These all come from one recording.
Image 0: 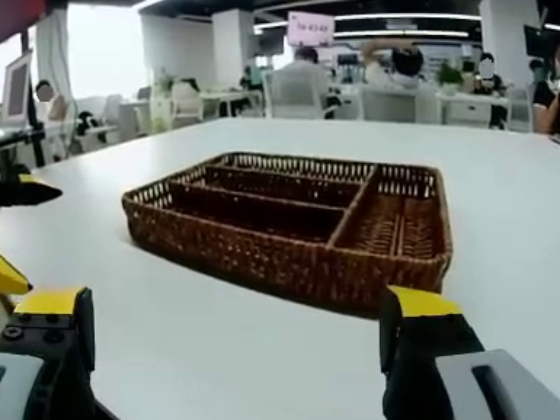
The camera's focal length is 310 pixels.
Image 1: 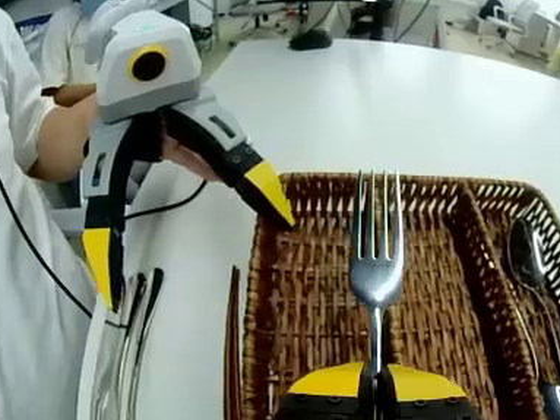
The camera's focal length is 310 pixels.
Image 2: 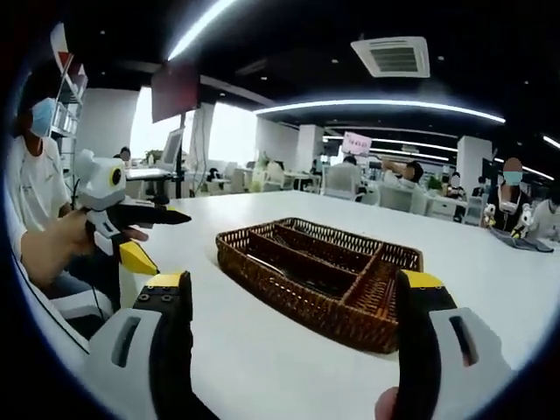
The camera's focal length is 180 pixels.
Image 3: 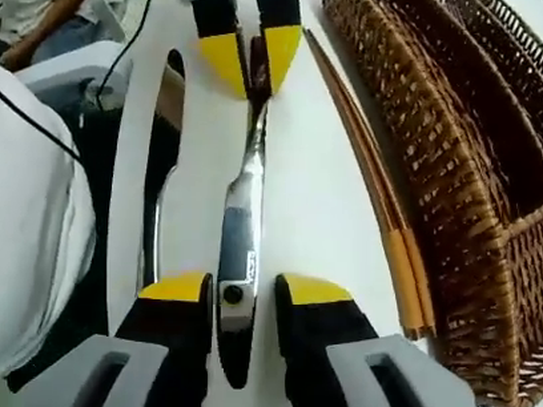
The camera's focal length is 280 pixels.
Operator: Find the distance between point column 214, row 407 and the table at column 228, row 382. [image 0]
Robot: 2.3 centimeters
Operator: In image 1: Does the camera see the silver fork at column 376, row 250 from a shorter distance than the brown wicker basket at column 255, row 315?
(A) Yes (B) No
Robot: (A) Yes
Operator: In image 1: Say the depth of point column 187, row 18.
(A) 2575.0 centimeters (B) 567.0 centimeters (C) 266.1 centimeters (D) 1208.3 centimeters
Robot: (C) 266.1 centimeters
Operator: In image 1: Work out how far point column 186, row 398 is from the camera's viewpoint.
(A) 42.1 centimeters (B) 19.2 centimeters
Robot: (B) 19.2 centimeters
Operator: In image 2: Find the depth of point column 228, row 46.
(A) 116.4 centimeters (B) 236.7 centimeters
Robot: (B) 236.7 centimeters
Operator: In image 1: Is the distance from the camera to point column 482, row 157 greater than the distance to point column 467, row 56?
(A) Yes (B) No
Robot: (B) No
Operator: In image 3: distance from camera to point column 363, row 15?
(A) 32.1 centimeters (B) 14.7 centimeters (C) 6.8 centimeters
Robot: (B) 14.7 centimeters
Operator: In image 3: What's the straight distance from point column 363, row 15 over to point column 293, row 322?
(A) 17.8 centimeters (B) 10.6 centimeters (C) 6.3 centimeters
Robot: (A) 17.8 centimeters
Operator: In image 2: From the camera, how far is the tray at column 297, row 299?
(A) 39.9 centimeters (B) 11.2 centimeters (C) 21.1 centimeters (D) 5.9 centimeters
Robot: (C) 21.1 centimeters
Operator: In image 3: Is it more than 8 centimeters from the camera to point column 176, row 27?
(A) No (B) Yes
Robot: (B) Yes
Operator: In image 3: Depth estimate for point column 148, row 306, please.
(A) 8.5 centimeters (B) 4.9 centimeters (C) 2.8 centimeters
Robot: (A) 8.5 centimeters
